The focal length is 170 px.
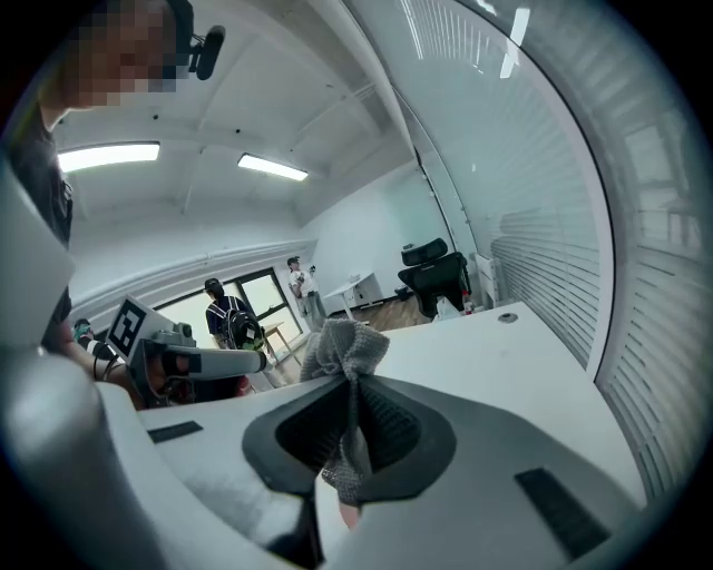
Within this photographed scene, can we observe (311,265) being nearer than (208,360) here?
No

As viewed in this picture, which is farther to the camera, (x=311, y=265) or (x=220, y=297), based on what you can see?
(x=311, y=265)

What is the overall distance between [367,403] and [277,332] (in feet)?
8.318

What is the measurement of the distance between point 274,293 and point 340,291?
1.556 meters

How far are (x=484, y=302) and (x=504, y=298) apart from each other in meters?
0.479

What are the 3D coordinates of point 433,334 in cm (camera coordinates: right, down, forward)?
(28.7, 16.0, 58.1)

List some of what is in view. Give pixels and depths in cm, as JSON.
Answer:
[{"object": "cloth", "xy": [343, 346], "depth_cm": 11.1}]

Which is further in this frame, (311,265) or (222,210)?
(311,265)

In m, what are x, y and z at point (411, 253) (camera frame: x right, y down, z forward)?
(0.400, -0.271, 1.166)

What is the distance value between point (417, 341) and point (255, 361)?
55.3 cm

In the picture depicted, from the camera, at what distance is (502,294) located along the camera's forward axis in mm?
714

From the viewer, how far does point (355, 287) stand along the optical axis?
150.32 inches

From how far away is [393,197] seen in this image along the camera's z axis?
9.464 feet

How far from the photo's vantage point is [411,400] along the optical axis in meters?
0.071

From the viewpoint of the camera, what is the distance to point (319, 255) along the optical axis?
390.6 cm

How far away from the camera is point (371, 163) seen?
2.816 meters

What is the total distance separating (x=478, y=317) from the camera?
541 millimetres

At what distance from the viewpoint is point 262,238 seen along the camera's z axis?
9.800 ft
